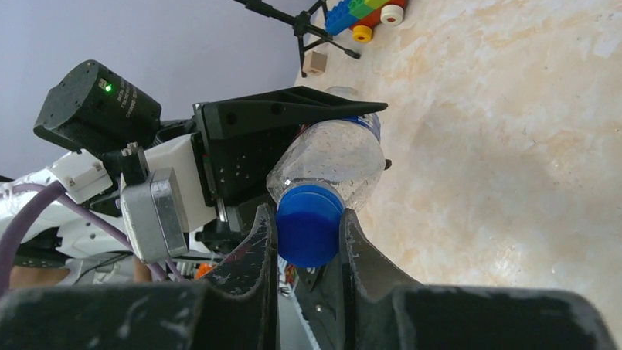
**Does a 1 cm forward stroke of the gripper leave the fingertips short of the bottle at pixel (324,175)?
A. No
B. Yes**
B

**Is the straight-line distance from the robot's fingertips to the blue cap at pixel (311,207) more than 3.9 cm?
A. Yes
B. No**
B

